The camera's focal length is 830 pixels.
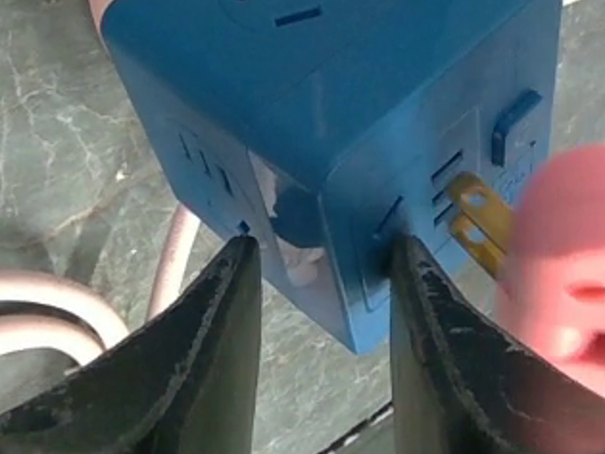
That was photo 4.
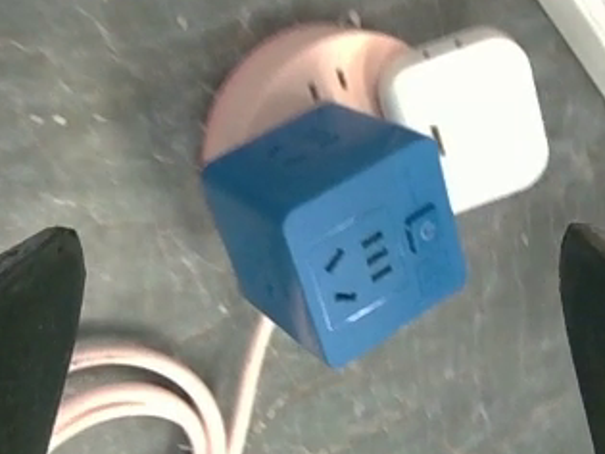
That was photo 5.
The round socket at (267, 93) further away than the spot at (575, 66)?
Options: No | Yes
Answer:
No
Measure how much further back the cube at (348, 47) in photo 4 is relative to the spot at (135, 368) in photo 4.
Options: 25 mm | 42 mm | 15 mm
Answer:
42 mm
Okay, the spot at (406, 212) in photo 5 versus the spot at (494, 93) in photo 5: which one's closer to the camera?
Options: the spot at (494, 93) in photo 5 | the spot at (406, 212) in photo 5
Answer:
the spot at (406, 212) in photo 5
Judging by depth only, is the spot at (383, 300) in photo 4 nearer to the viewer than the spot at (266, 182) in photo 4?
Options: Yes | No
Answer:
No
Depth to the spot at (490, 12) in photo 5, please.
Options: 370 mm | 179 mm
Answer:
370 mm
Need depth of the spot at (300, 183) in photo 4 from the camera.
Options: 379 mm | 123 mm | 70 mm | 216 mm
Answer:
123 mm
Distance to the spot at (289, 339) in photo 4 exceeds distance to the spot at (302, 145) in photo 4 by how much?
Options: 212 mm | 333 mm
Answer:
212 mm
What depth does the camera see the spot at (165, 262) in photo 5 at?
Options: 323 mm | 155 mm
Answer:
323 mm
